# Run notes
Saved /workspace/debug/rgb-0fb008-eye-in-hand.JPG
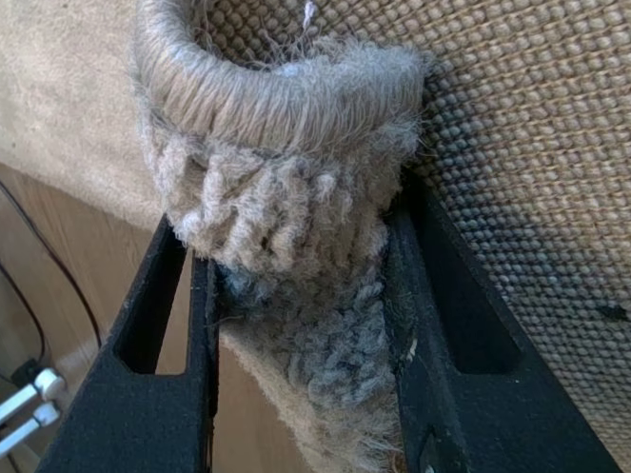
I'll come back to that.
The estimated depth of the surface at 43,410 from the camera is forty-four inches.
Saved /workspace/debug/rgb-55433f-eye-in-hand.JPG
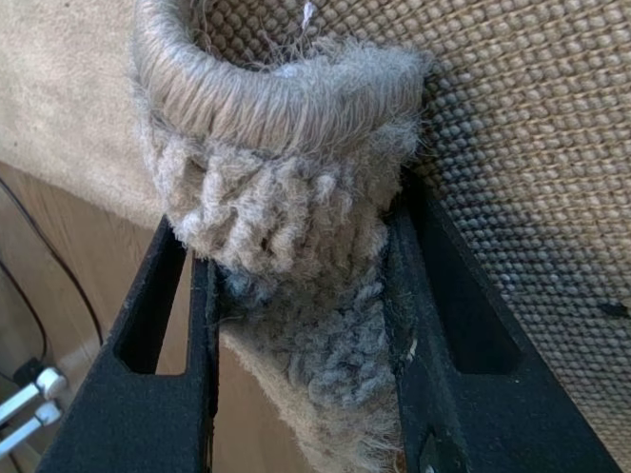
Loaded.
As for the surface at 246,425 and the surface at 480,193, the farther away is the surface at 246,425.
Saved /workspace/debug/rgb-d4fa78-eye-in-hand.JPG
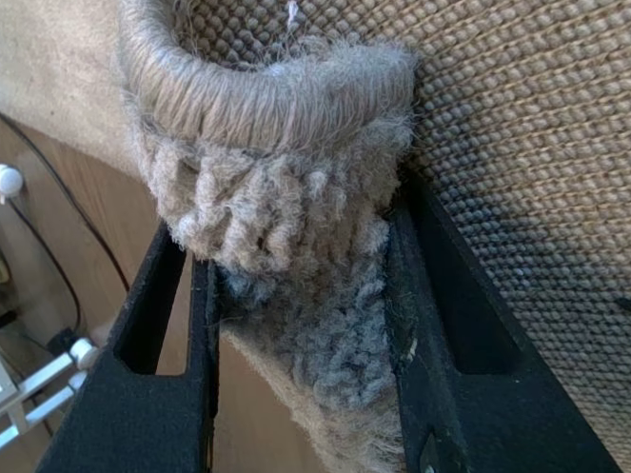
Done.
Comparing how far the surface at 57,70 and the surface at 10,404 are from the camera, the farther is the surface at 10,404.
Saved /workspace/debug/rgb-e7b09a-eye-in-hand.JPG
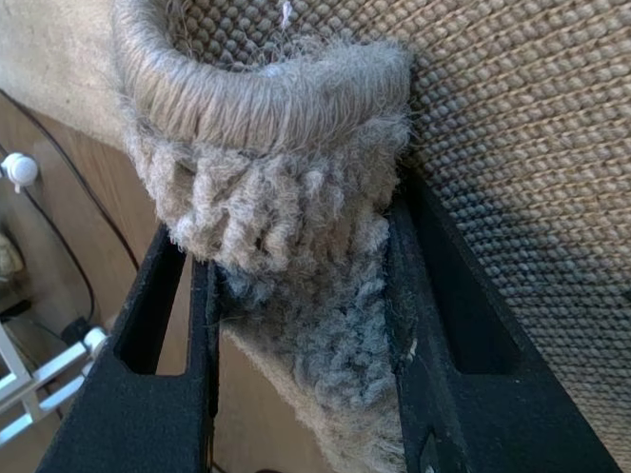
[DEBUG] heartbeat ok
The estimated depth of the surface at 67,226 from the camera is thirty-seven inches.
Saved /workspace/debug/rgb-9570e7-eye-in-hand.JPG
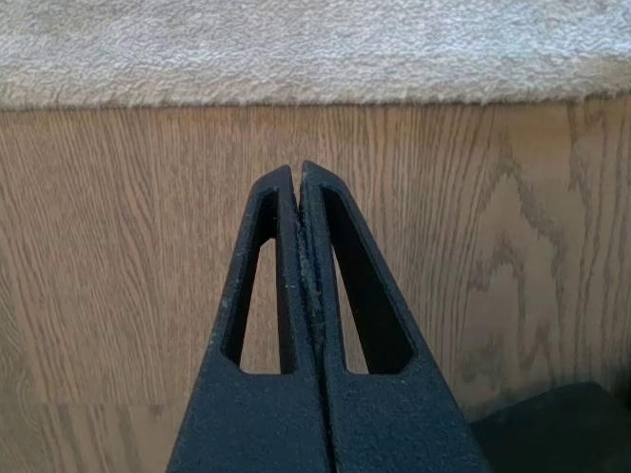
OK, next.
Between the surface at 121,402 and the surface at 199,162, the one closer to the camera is the surface at 199,162.
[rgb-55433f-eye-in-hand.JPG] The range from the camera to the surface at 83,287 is thirty-one inches.
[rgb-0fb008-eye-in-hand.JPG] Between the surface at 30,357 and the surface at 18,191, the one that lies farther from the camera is the surface at 30,357.
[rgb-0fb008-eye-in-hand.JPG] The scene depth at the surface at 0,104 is twenty-four inches.
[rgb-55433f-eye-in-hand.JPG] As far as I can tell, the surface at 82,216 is twenty-six inches from the camera.
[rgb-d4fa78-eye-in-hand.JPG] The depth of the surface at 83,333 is forty-four inches.
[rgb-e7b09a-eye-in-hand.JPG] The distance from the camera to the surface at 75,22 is twenty-one inches.
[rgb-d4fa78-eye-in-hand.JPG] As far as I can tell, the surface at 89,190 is twenty-eight inches from the camera.
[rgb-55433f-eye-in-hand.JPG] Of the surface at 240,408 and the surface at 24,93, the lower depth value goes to the surface at 24,93.
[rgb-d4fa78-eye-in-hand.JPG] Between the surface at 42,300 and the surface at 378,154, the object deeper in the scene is the surface at 42,300.
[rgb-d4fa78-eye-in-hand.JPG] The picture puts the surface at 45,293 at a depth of forty-five inches.
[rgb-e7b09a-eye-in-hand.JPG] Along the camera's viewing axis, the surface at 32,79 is twenty-seven inches out.
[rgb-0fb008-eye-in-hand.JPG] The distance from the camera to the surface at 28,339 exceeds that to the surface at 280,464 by sixteen inches.
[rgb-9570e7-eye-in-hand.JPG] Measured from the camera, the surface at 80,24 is sixteen inches away.
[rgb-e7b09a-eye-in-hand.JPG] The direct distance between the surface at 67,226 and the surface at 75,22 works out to nineteen inches.
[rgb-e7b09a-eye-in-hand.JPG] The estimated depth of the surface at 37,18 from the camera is twenty-three inches.
